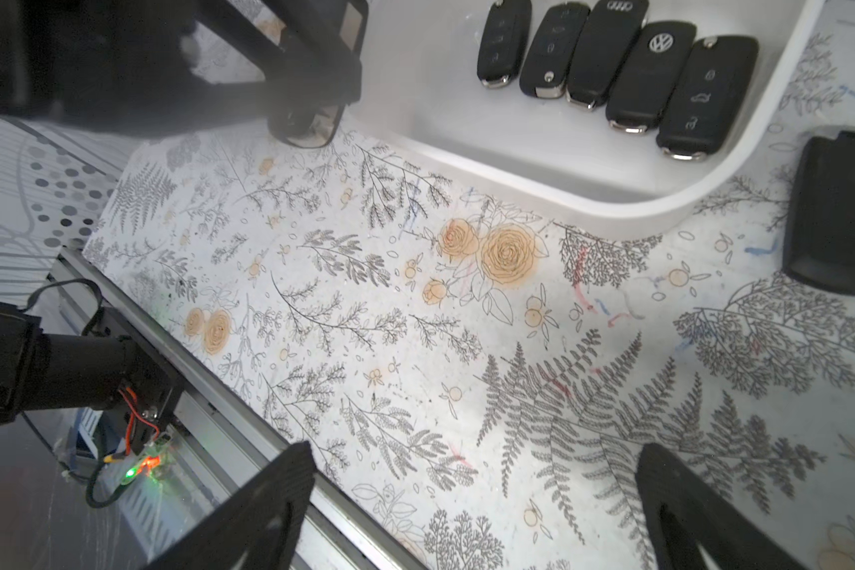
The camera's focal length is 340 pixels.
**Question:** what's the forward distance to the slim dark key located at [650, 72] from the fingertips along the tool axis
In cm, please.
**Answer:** 15.9 centimeters

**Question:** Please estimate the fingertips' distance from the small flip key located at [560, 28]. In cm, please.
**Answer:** 24.8 centimeters

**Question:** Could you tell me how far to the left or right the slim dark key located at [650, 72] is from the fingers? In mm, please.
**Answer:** 100 millimeters to the right

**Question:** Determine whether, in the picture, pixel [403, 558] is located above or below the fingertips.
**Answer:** Below

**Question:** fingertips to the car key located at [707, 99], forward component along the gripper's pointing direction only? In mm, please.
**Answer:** 135 millimeters

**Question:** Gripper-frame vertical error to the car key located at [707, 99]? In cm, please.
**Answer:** 8.4 centimeters up

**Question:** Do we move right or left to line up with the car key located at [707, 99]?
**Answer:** Right

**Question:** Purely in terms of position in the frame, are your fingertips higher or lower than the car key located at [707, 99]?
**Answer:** Lower

